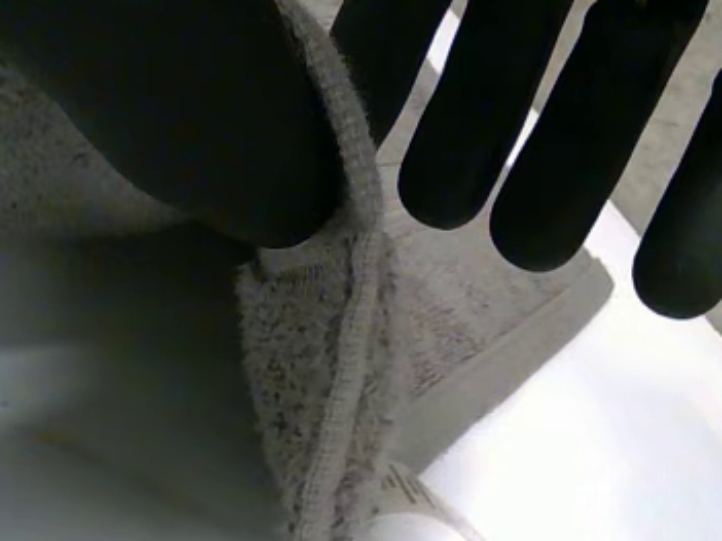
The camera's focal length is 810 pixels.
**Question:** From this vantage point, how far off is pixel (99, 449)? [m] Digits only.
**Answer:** 0.172

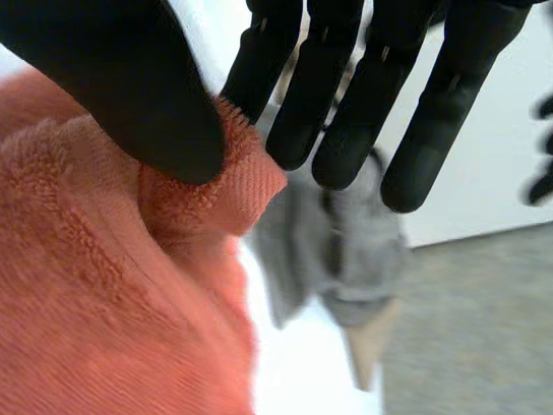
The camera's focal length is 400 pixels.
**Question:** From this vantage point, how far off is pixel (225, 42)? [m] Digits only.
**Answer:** 0.381

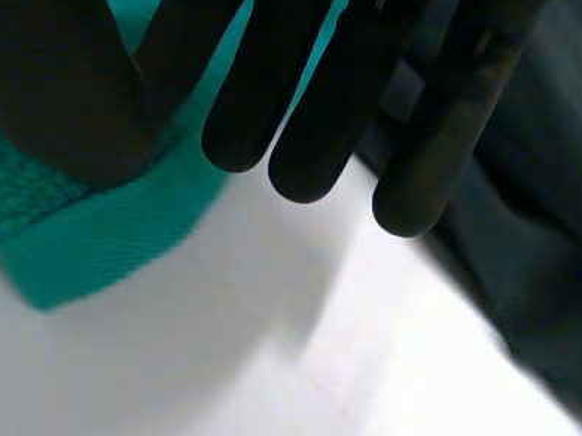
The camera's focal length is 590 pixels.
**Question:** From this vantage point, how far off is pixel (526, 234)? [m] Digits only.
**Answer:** 0.207

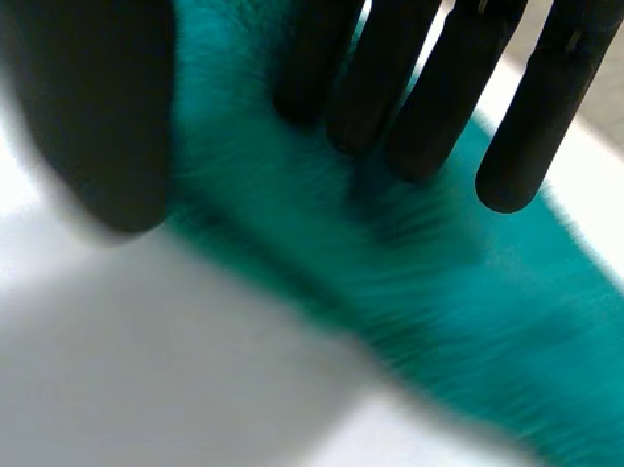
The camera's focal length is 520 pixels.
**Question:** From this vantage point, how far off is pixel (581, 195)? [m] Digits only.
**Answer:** 0.334

